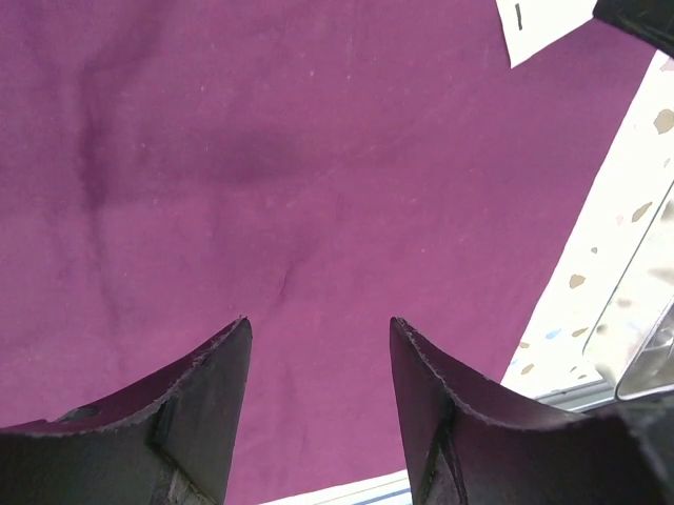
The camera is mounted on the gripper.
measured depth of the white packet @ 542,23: 0.204 m
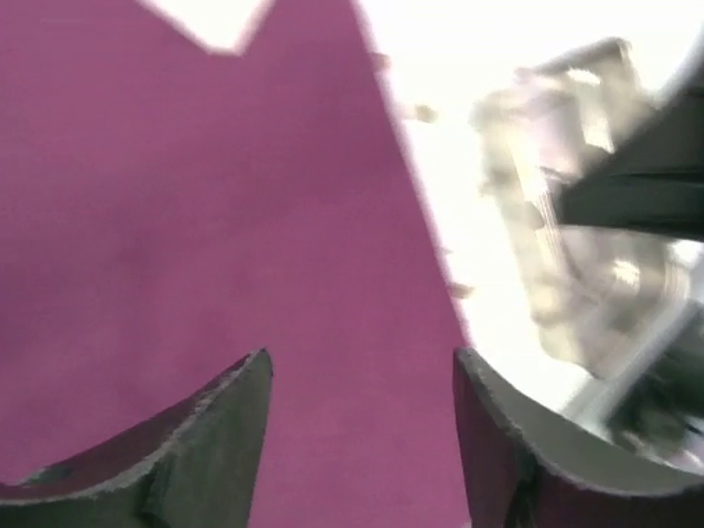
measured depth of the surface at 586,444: 0.081 m
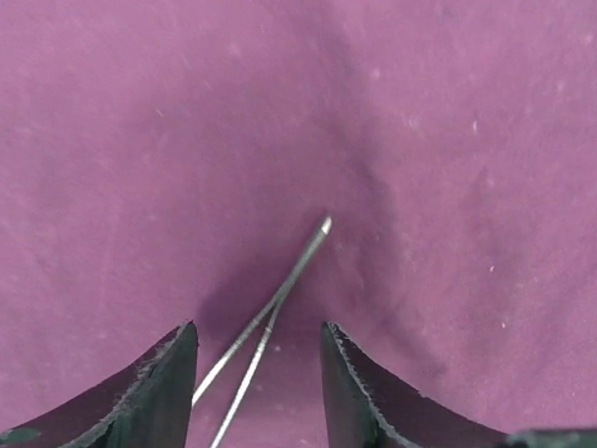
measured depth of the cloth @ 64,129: 0.142 m
